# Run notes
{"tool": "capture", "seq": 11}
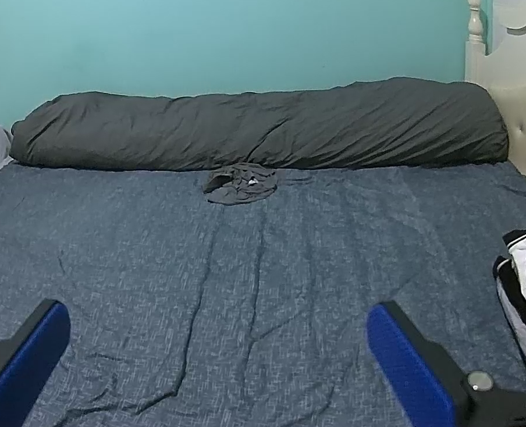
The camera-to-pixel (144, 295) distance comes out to 67 centimetres.
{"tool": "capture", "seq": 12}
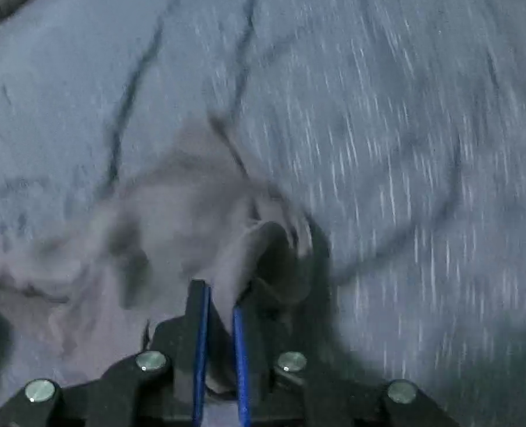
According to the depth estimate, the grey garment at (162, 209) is 20 centimetres from the camera.
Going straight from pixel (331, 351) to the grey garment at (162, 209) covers 12 centimetres.
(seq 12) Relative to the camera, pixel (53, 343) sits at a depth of 18 centimetres.
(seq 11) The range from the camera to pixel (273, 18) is 119 centimetres.
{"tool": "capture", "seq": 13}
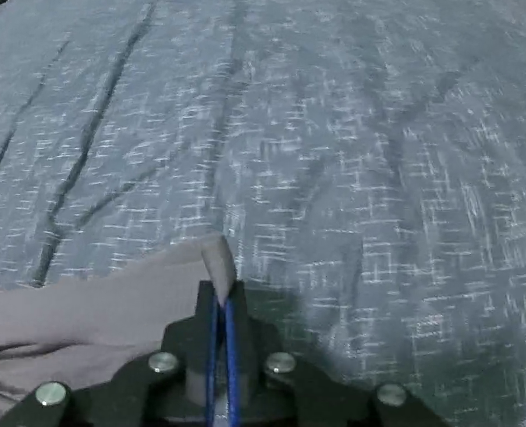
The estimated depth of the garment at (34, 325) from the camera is 15 centimetres.
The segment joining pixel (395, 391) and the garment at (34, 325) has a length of 16 centimetres.
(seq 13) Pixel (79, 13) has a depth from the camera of 41 centimetres.
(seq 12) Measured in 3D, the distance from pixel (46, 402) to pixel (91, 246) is 16 centimetres.
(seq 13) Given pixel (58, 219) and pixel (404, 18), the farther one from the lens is pixel (404, 18).
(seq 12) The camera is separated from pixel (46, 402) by 6 centimetres.
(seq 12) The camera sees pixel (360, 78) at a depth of 22 centimetres.
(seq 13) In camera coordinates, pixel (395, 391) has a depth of 7 centimetres.
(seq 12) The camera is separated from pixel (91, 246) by 20 centimetres.
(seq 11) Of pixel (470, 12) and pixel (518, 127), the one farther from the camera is pixel (470, 12).
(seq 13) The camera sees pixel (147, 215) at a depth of 20 centimetres.
